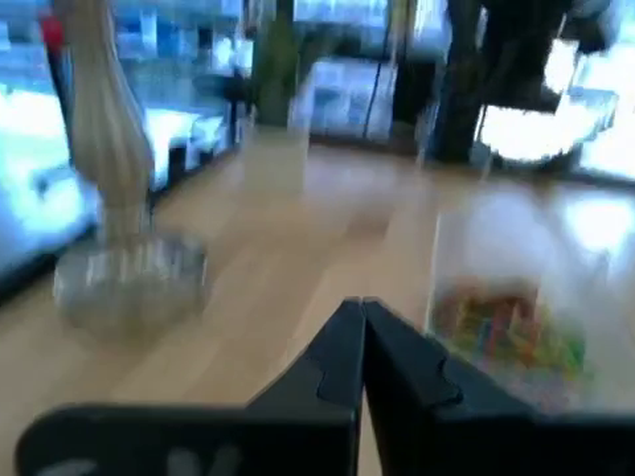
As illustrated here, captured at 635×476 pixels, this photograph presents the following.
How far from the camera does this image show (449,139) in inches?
28.08

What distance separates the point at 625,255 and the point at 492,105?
238mm

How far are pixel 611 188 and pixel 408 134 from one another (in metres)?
0.344

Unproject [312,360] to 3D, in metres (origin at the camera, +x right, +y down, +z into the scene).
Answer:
(-0.001, 0.020, 0.071)

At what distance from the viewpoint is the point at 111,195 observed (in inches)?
12.37

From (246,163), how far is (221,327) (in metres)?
0.311

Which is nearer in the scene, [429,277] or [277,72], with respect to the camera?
[429,277]

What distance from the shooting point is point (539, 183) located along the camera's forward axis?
0.705 m

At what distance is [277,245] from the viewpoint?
1.568ft

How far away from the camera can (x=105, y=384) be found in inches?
11.68

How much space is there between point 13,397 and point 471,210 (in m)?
0.536

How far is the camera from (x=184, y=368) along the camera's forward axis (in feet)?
1.033

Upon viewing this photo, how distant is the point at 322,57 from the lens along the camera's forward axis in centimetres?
58.6

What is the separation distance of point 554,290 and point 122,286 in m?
0.407

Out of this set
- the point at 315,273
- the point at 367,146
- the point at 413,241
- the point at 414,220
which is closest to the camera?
the point at 315,273

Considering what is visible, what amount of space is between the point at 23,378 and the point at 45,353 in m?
0.025

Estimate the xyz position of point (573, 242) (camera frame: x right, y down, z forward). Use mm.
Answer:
(315, 6, 528)

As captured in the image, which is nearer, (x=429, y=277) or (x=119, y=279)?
(x=119, y=279)

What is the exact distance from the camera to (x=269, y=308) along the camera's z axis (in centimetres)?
38.2

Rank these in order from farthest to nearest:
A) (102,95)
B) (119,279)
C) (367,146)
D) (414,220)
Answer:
1. (367,146)
2. (414,220)
3. (119,279)
4. (102,95)

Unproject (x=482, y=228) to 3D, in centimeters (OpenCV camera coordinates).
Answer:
(20.9, -1.3, 54.6)

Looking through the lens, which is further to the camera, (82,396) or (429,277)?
(429,277)

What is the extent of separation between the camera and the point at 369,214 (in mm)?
561
